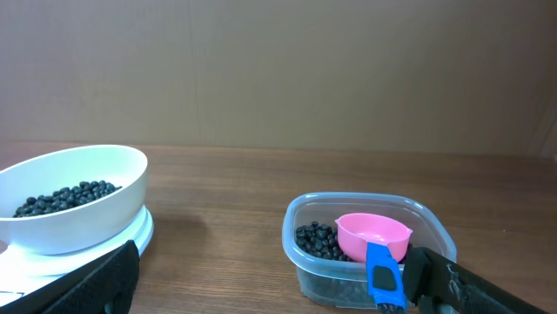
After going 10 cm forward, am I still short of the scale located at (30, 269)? Yes
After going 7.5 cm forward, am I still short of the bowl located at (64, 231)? Yes
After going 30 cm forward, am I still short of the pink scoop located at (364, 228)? No
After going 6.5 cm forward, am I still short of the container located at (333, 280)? Yes
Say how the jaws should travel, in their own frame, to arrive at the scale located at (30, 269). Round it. Left 10 in, down 6 in, forward 5 in
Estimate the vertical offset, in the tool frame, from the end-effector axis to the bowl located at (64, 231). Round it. Down 4 in
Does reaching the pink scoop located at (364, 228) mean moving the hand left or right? Right
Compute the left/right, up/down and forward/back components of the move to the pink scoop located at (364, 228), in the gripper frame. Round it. Right 4 in, down 5 in, forward 7 in
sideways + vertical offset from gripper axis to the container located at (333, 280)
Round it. Right 2 in, down 5 in
